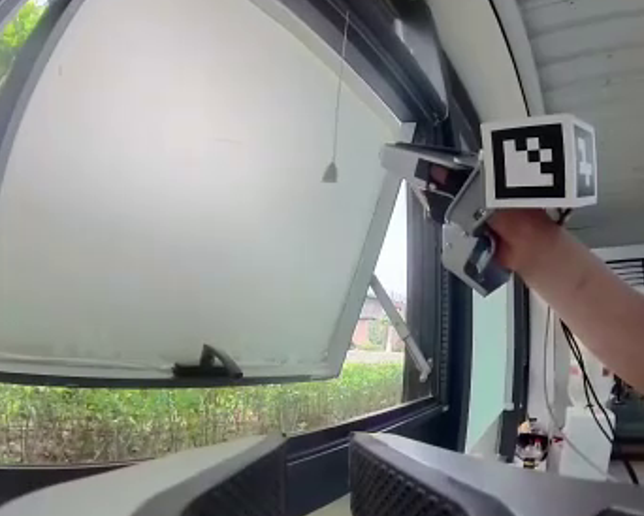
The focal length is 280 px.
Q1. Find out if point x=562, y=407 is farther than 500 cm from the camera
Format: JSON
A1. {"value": false}

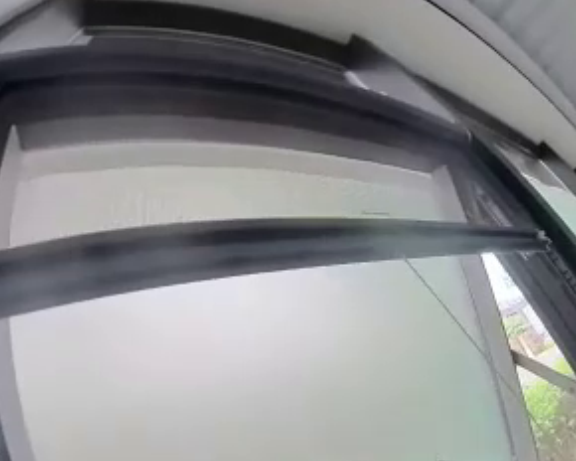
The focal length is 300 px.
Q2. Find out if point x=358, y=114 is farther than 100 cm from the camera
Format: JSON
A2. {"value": false}

